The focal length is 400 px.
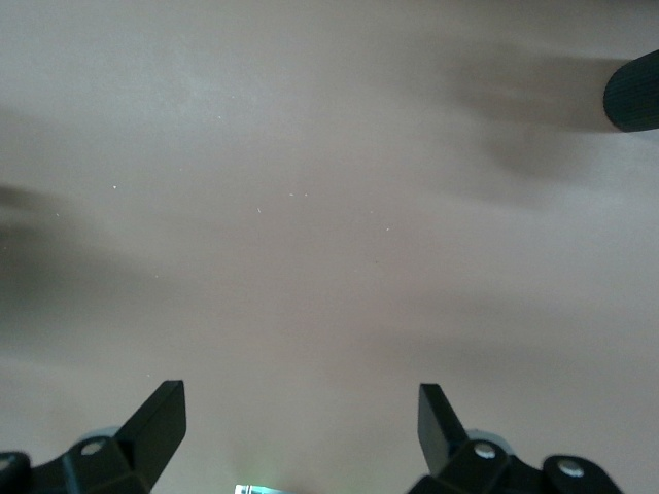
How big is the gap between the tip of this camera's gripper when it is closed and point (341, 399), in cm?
52.2

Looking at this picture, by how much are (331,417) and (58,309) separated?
0.48 m

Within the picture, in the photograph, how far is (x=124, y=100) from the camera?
578 millimetres

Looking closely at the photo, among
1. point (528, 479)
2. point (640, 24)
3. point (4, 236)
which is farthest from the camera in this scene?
point (4, 236)

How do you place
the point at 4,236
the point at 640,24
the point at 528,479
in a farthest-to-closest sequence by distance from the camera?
the point at 4,236, the point at 640,24, the point at 528,479

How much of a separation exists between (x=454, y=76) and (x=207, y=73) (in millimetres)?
351

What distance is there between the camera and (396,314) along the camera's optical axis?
2.038ft

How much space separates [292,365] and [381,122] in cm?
40.0

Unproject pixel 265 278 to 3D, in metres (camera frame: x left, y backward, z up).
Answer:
(0.104, -0.618, -0.046)

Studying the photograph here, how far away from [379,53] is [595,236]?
0.42 metres

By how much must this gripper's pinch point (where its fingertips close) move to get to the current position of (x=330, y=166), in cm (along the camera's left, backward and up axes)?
(-0.8, -42.1, 18.1)

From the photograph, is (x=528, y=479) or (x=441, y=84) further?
(x=441, y=84)

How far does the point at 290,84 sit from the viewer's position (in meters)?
0.57

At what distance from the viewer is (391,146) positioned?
0.58m

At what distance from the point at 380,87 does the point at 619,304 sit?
488 millimetres

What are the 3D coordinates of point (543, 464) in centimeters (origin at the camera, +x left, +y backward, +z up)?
(-5.4, -10.1, -5.5)

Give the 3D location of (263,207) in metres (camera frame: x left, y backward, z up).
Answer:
(0.104, -0.599, 0.062)

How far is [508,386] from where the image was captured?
635 millimetres

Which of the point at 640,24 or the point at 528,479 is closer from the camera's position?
the point at 528,479

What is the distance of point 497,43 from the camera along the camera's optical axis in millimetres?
546

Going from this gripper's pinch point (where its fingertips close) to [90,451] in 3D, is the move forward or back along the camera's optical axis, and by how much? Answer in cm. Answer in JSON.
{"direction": "back", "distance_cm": 5.5}

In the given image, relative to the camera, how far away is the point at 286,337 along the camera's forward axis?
0.63 m

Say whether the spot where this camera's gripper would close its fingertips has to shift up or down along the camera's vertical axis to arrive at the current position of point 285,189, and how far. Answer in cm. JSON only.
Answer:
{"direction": "up", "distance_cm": 14.7}

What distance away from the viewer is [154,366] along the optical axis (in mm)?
652

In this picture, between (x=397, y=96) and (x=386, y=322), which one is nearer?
(x=397, y=96)

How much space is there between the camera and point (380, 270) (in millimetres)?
609

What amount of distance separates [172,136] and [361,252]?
0.33 metres
